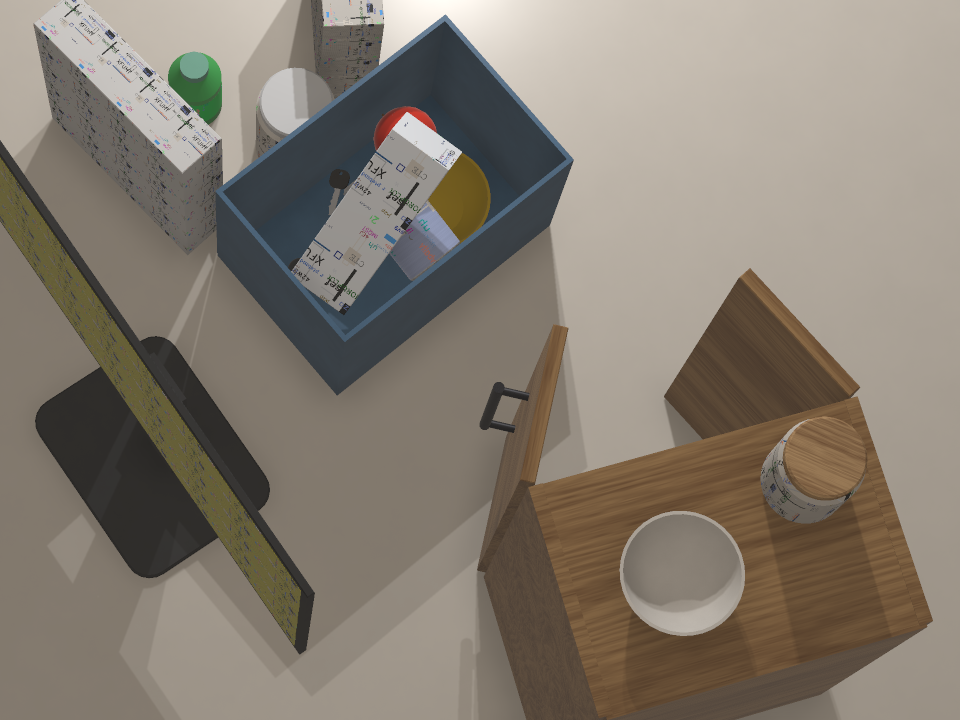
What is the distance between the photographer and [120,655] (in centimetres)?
275.6

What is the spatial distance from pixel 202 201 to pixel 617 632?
0.695 metres

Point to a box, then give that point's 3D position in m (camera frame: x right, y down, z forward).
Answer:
[375,212], at (-0.105, -0.148, 2.696)

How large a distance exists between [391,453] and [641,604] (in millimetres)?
562

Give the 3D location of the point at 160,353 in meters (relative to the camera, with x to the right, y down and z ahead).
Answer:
(-0.336, -0.007, 2.829)

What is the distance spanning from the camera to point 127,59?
262.8cm

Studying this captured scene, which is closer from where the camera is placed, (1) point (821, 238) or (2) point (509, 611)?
(2) point (509, 611)

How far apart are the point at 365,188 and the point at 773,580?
2.016 ft

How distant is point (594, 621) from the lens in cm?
234.3

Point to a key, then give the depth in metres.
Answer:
(338, 186), 2.802 metres

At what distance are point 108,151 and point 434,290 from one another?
1.224 ft

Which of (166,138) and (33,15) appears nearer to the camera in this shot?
(166,138)

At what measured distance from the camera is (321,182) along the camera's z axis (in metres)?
2.899

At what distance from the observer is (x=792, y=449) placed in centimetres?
228.9

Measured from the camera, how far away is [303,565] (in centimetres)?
279.5

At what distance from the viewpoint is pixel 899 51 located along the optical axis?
2998mm

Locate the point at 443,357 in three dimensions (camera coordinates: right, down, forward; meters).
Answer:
(-0.039, -0.003, 2.865)

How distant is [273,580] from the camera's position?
246.1 centimetres

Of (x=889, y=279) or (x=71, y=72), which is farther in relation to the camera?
(x=889, y=279)
